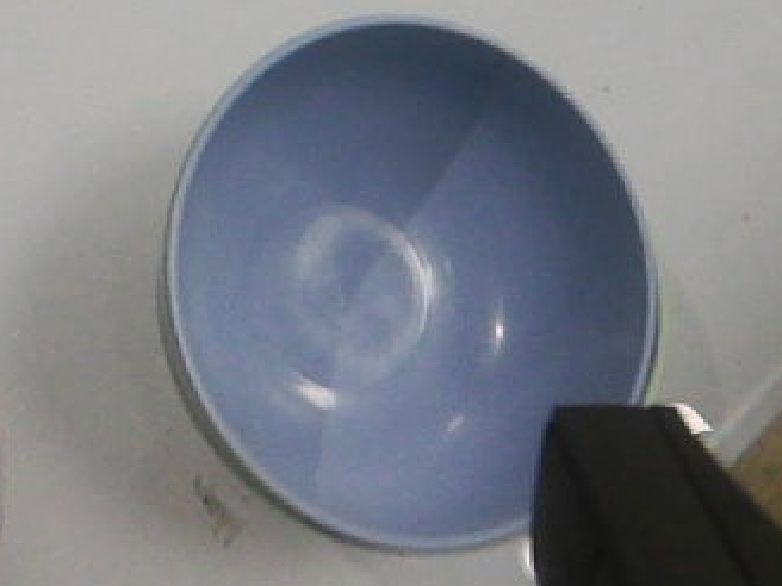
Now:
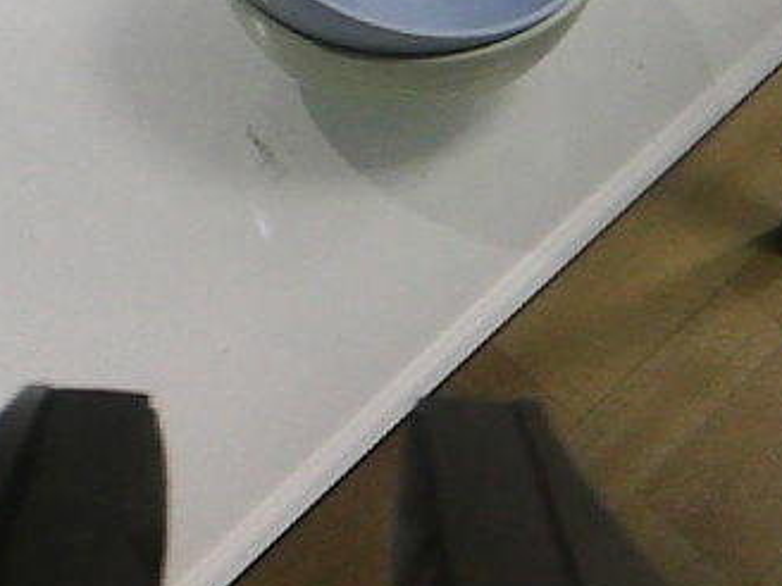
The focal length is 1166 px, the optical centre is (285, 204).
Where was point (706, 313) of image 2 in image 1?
hidden
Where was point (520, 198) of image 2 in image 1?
[509, 581]
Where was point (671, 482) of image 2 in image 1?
hidden
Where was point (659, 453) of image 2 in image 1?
hidden
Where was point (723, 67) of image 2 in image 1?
[739, 396]
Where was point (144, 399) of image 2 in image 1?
on the gripper
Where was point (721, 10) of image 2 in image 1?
[742, 312]
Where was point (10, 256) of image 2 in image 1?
out of view
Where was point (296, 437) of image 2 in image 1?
out of view
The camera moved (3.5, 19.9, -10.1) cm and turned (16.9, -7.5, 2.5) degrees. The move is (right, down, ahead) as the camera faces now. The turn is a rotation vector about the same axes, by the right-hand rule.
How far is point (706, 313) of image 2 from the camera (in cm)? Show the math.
In image 1: hidden, so can't triangulate
Depth by eye ~ 117.0 cm
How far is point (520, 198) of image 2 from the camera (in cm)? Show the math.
In image 1: (509, 581)
Lens distortion: small
Without the rotation = (509, 581) rotated by (-16.9, 7.5, -2.5) degrees = (753, 1024)
Shift in y = 1024 - 198 = 826 px
Pixels from centre = 1024 - 204 = 820 px
Depth = (focal length * move down - pixels from centre * move ahead) / shift = (1166 * 19.9 - 820 * (-10.1)) / 826 = (23203.4 - (-8282)) / 826 = 31485.4 / 826 = 38.1 cm
